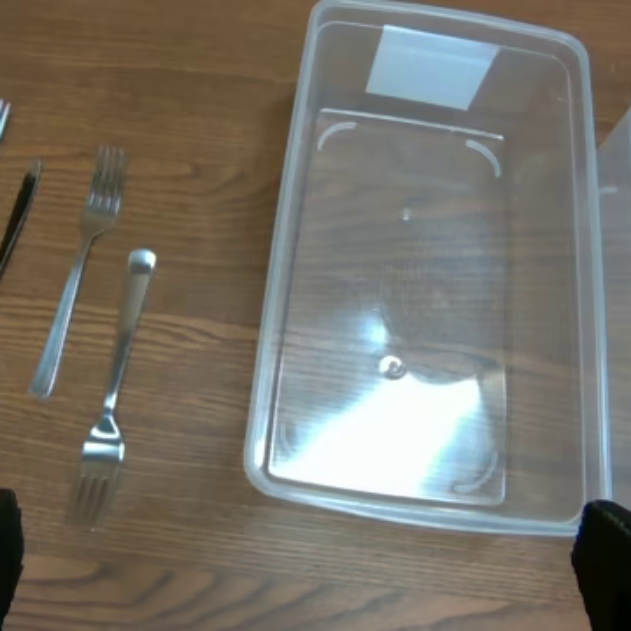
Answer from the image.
1. Project the fingertip-to-white label near (430, 67) vector onto the approach axis: how long is it, in centimeters?
37.4 centimetres
2. How far must the end effector travel sideways and vertically to aim directly at the white label near (430, 67), in centimeters?
9.2 centimetres to the right; 5.4 centimetres up
